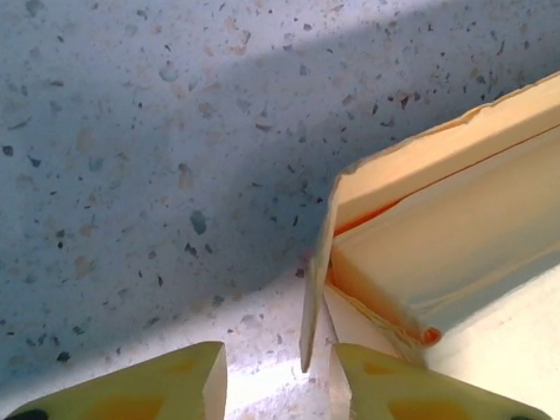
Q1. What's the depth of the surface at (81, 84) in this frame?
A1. 9.3 cm, roughly.

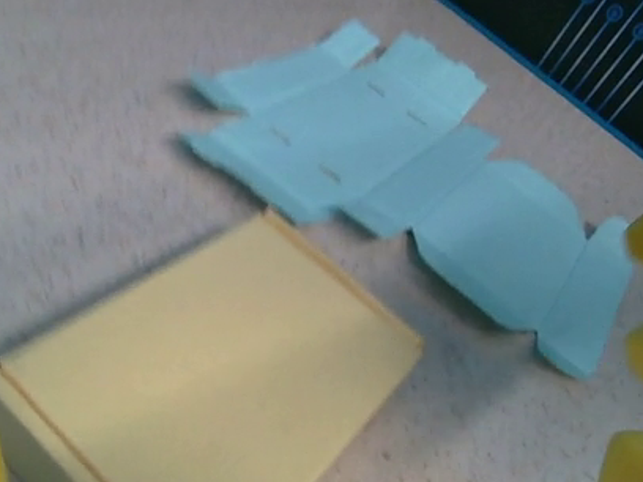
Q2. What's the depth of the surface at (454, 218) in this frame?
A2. 43.5 cm, roughly.

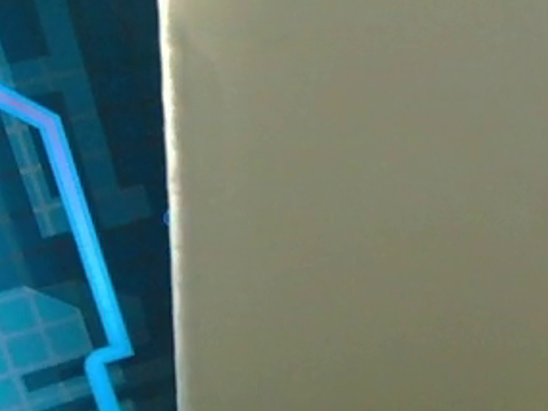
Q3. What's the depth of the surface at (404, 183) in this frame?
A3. 5.8 cm, roughly.

